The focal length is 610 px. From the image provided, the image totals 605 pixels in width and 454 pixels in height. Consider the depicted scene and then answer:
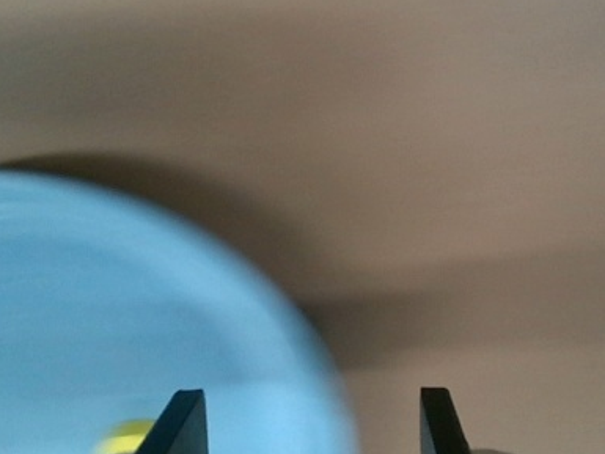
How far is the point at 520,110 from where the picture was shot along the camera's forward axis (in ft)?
0.57

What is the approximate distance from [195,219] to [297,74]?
56 millimetres

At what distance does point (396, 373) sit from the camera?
0.695ft

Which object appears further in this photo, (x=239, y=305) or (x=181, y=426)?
(x=239, y=305)

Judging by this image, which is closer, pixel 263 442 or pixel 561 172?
pixel 561 172

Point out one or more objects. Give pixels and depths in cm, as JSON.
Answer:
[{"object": "yellow letter", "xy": [124, 437], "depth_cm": 22.4}, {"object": "blue plate", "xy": [33, 324], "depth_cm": 20.8}]

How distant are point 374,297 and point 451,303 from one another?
0.03m

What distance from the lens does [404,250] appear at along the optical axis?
0.638 feet

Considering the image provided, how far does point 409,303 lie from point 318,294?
3.0cm

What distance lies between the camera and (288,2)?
0.17 metres

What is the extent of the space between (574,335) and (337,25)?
0.13m

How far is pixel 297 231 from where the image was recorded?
19.4 centimetres

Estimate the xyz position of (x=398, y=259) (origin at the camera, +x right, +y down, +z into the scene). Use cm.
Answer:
(3.1, 1.0, 19.6)

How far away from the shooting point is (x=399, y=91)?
0.17 m

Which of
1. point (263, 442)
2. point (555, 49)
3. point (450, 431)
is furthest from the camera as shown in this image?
point (263, 442)

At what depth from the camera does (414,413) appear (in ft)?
0.72

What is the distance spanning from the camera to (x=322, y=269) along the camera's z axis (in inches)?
7.81

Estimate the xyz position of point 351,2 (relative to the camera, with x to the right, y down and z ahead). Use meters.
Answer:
(0.014, -0.063, 0.166)
